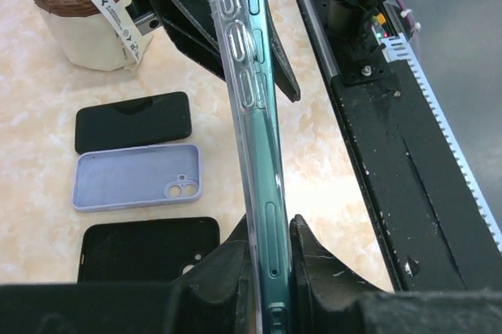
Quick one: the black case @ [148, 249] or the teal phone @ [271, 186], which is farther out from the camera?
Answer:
The black case is further away.
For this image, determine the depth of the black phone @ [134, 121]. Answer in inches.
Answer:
Approximately 17.8 in.
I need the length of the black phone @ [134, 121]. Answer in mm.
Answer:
It's about 147 mm long.
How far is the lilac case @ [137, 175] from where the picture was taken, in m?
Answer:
Maybe 0.424 m.
